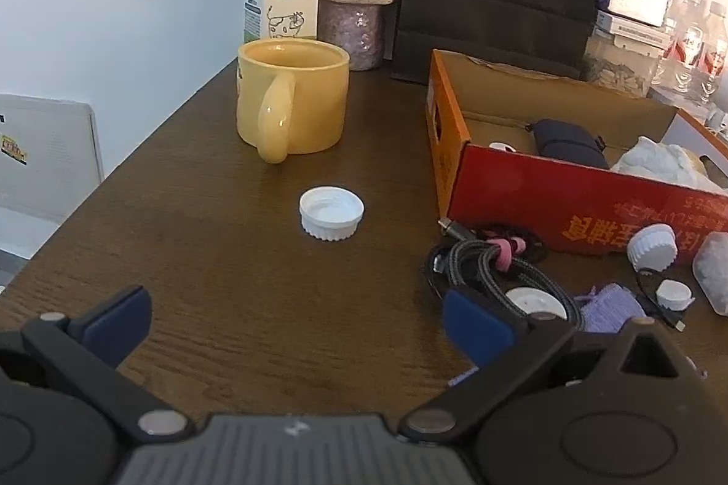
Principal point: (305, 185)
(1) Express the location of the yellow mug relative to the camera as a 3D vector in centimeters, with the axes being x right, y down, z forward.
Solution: (-0.4, -7.0, 34.4)
